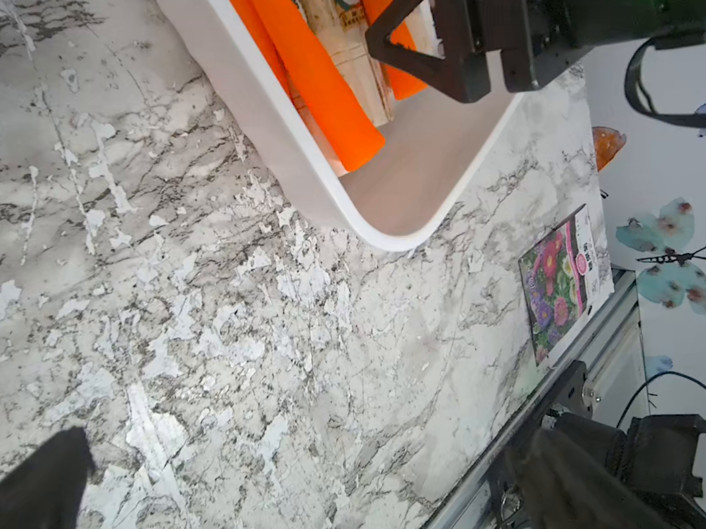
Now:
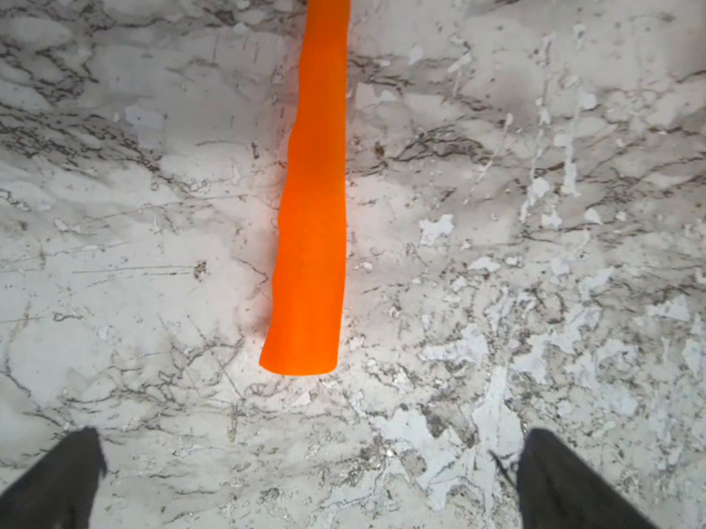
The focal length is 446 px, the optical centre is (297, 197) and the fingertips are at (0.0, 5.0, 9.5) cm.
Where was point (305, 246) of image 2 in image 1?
out of view
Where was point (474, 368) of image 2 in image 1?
[108, 401]
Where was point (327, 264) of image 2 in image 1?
out of view
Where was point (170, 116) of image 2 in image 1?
out of view
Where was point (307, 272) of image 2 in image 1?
out of view
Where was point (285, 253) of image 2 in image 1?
out of view
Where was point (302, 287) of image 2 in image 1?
out of view
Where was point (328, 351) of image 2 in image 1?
out of view
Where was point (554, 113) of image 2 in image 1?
[78, 151]
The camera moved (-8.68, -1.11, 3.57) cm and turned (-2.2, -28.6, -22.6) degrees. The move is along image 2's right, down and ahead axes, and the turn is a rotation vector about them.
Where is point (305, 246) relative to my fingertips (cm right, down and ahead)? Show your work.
Match in image 1: out of view, so can't triangulate
Estimated depth ≈ 17.0 cm
Right of the camera ≈ 0.3 cm
Down from the camera ≈ 1.7 cm
Offset = (right, down, depth) − fingertips = (0.3, 1.7, 17.0) − (0.0, 5.0, 9.5) = (0.3, -3.3, 7.5) cm
If I closed now, would that point be between the fingertips? no
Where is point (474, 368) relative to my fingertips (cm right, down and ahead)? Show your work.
Match in image 1: (108, 401)
Lens distortion: small
With the camera's turn undone = (108, 401) rotated by (2.2, 28.6, 22.6) degrees = (285, 324)
Disparity in x = 285 − 474 = -189 px
Pixels from centre = 285 − 297 = -12 px
Depth = (focal length × move right − pixels from centre × move ahead) / disparity = (446 × (-8.68) − (-12) × 3.57) / (-189) = (-3871.28 − (-42.84)) / (-189) = -3828.44 / (-189) = 20.3 cm
Right of the camera ≈ 8.0 cm
Down from the camera ≈ 7.3 cm
Offset = (right, down, depth) − fingertips = (8.0, 7.3, 20.3) − (0.0, 5.0, 9.5) = (8.0, 2.3, 10.8) cm
If I closed now, would that point be between the fingertips? no
